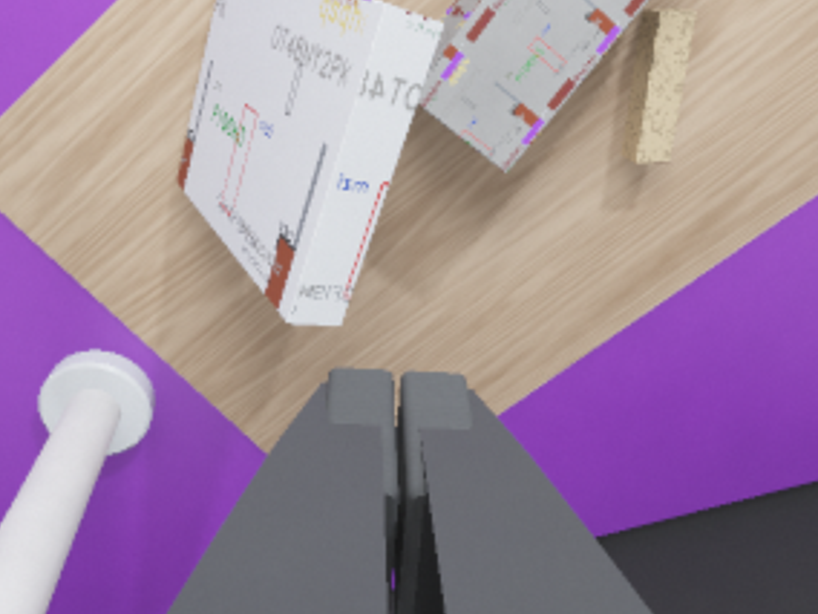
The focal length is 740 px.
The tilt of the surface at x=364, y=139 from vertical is 66°.
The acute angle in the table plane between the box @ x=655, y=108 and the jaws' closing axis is 87°.
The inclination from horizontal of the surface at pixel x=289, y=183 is 66°.
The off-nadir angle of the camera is 25°.
